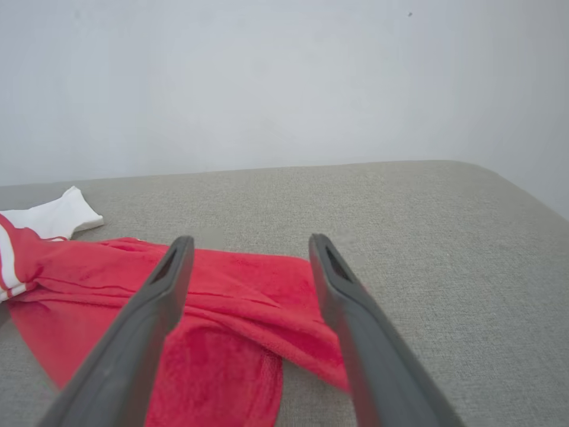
What distance separates the garment at pixel x=237, y=296 from the camera? Use millimeters. A rough figure will do. Answer in JSON.
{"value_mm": 179}
Guess how far pixel x=108, y=248 is from the lens. Use millimeters. A rough figure will do. Answer in JSON.
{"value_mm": 206}
Distance from camera to pixel x=253, y=108: does it exceed 1200 millimetres? Answer in JSON.
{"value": false}
distance from pixel x=32, y=161 to the garment at pixel x=237, y=296? Use millimeters. A rough figure will do. Answer in JSON.
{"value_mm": 708}
Pixel x=199, y=212 closer than 520 millimetres to the lens? Answer in JSON.
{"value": true}
At what distance from the camera does pixel x=79, y=101 appear? Use millimeters. A rough figure will do. Answer in JSON.
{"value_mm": 554}
need distance pixel x=367, y=39 to pixel x=79, y=101
Use millimeters. A rough figure will do. Answer in JSON.
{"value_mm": 553}
